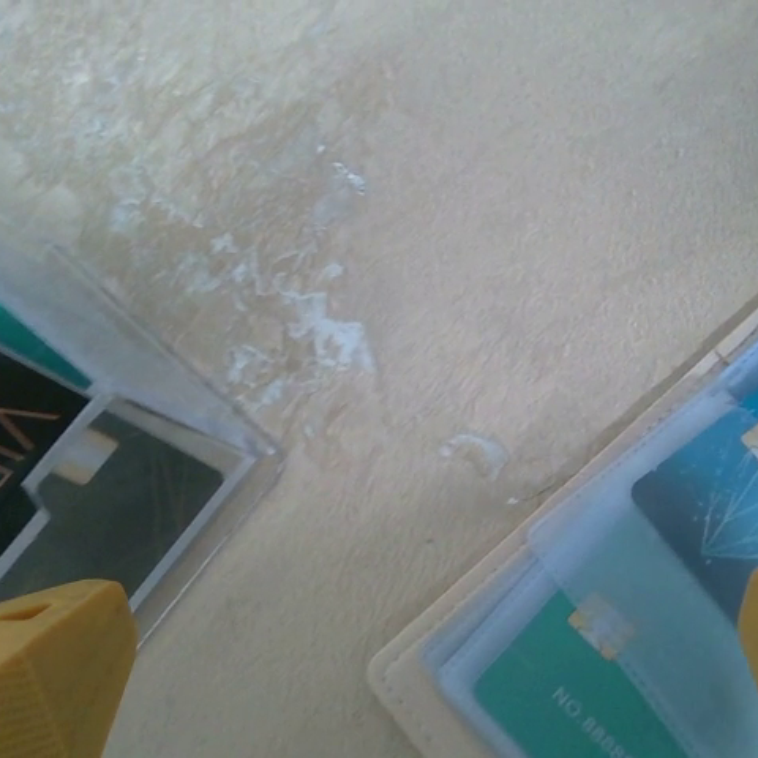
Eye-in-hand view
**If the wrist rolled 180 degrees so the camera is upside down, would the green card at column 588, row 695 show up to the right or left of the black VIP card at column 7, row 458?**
left

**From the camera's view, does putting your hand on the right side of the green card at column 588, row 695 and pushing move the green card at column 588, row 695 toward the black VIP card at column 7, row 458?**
yes

